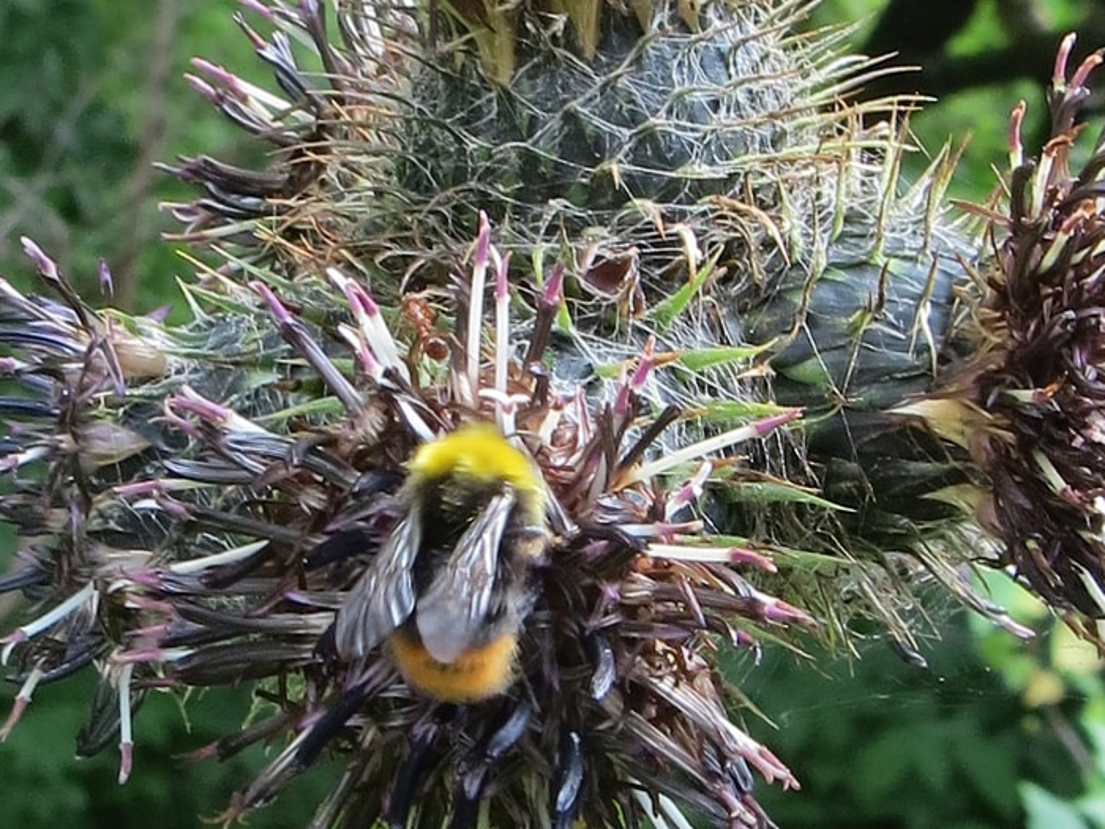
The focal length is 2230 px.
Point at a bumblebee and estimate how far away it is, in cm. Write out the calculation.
Position in the image: (455, 567)
Edges: (417, 690), (496, 428)
Span in the image = √((496 − 417)² + (690 − 428)²) = 274 px
Real span ≈ 1.4 cm
Distance from the camera = focal length × real span / span in the image = 2230 × 1.4 / 274 = 11.4 cm
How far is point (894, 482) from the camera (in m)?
0.14
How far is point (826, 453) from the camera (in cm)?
14.5
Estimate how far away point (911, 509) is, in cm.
14.6
